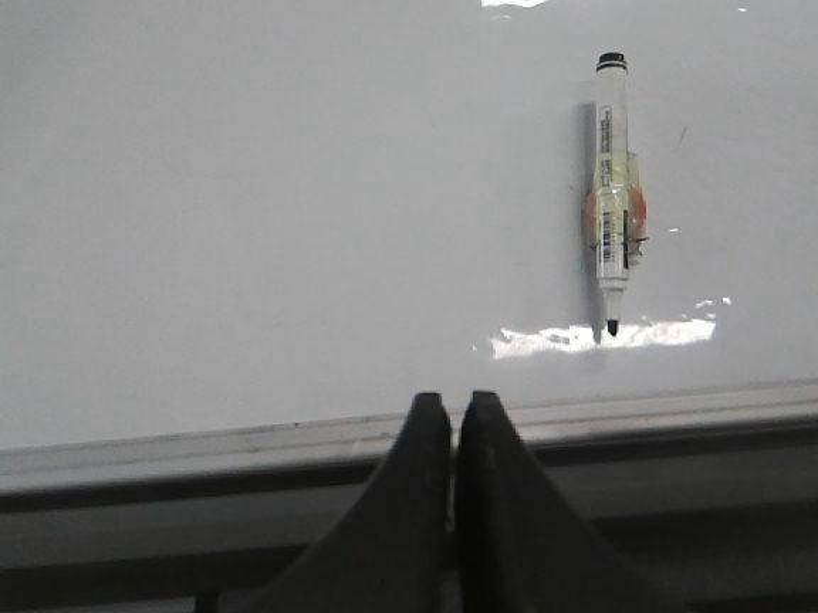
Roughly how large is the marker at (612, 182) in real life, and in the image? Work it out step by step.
Real span: about 13.7 cm
Endpoints: (612, 53), (612, 335)
Apparent span = 335 - 53 = 282 px
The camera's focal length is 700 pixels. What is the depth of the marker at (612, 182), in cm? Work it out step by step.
Depth = focal length * real span / apparent span = 700 * 13.7 / 282 = 34.0 cm
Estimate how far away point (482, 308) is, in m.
0.339
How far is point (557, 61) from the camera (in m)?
0.371
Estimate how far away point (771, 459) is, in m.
0.345
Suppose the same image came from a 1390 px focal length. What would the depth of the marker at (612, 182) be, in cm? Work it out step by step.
Depth = focal length * real span / apparent span = 1390 * 13.7 / 282 = 67.5 cm
